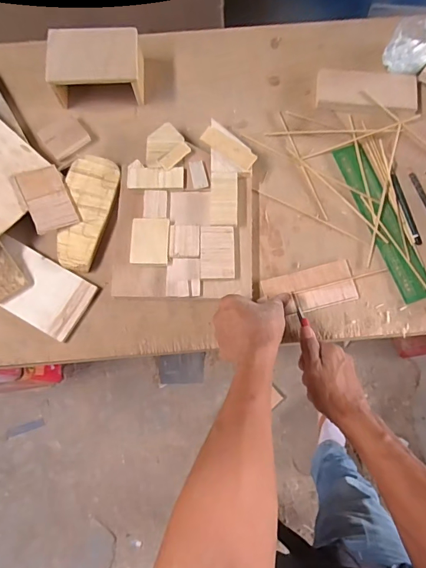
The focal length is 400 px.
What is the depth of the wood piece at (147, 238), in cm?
56.1
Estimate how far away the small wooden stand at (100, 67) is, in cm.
61.5
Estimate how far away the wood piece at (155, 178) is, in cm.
57.6
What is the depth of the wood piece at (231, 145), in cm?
58.6
